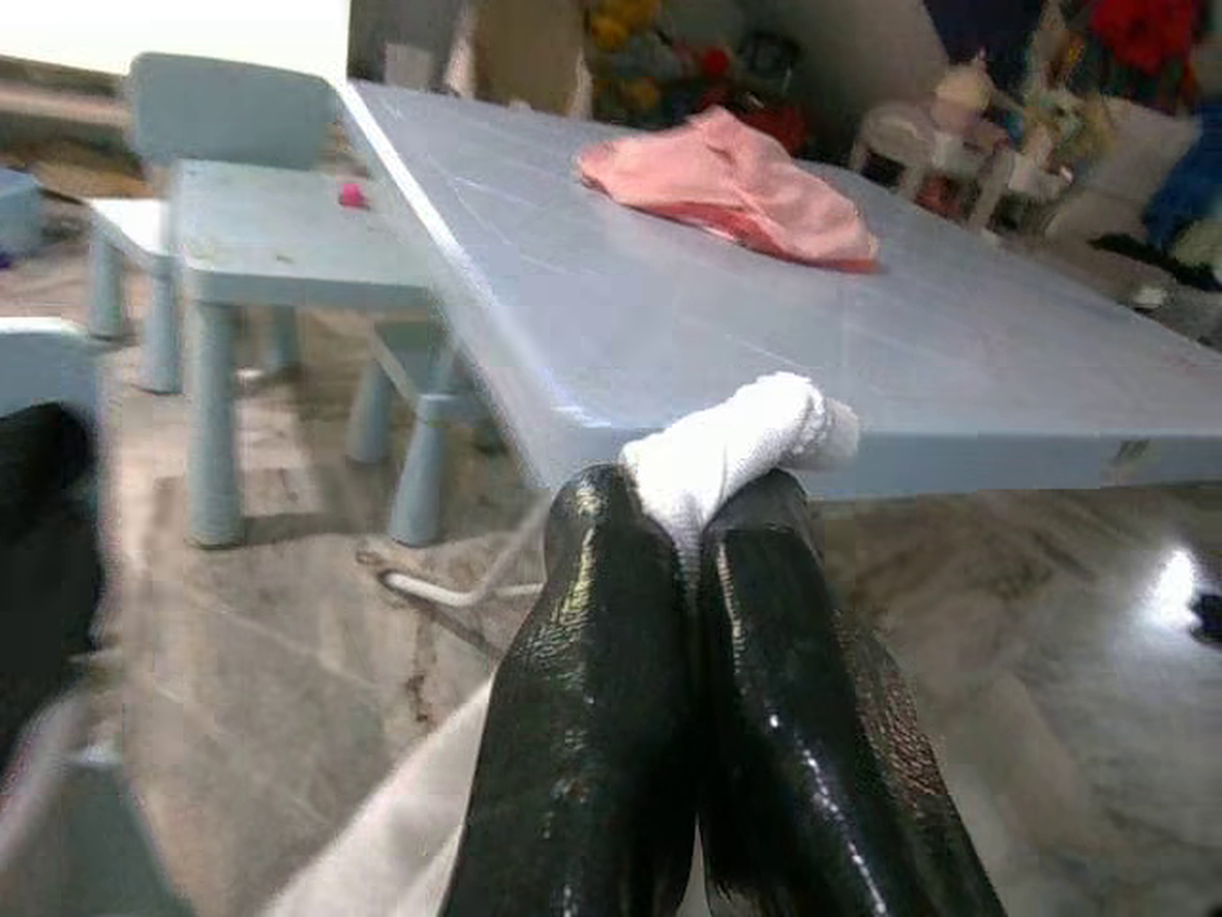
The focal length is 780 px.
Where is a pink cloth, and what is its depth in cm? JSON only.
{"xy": [715, 172], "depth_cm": 63.6}
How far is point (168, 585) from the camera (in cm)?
114.3
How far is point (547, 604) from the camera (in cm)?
6.8
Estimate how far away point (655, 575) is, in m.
0.069
